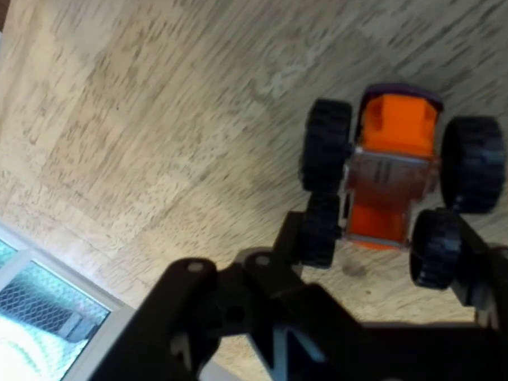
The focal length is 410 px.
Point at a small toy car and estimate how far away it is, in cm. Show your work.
Location: (374, 168)
Opposite edges: (303, 186), (502, 140)
Span in pixels = sqrt((502 - 303)**2 + (186 - 140)**2) = 204 px
Actual span ~ 6.0 cm
Depth = focal length * actual span / span in pixels = 410 * 6.0 / 204 = 12.1 cm
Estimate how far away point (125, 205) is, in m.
0.241
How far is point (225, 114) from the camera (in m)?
0.176
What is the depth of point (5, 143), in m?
0.237
